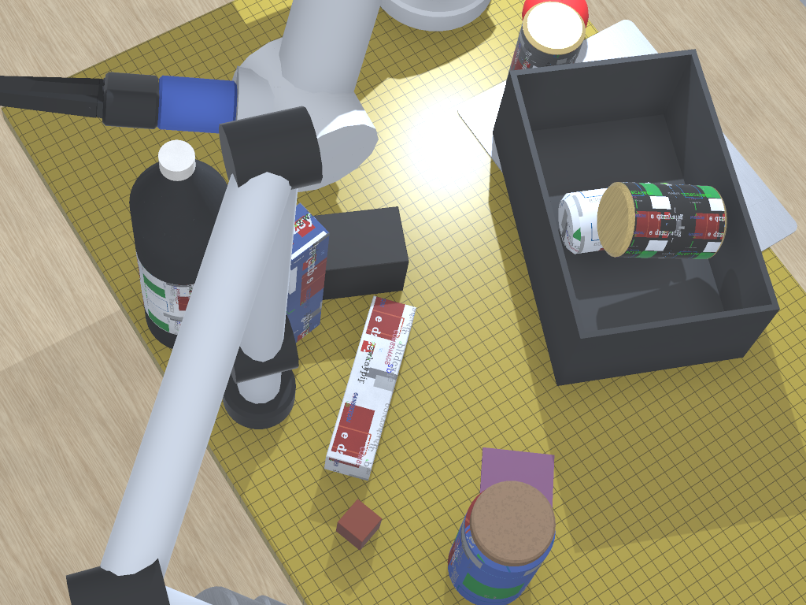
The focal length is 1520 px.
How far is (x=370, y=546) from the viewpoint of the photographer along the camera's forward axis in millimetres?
1453

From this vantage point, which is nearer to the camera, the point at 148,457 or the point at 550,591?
the point at 148,457

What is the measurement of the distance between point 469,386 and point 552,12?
15.64 inches

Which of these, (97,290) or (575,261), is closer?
(575,261)

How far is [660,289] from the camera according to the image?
159.3 cm

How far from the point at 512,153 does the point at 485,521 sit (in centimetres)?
44.0

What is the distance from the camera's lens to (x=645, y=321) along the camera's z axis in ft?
5.168

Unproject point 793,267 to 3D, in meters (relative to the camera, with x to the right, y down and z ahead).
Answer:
(0.640, -0.057, 2.498)

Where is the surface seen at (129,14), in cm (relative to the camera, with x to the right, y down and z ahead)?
(-46.4, -48.8, 258.5)

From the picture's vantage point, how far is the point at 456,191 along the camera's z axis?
1625 millimetres

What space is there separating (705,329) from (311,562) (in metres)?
0.440

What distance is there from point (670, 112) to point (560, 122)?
122 millimetres

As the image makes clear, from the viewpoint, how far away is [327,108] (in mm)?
1490

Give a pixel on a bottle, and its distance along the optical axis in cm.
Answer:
[172, 232], 130.1 cm

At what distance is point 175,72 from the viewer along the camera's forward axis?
5.427ft

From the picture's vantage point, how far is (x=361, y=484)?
147.9 centimetres

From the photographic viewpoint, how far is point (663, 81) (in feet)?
5.308

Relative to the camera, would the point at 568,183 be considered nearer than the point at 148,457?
No
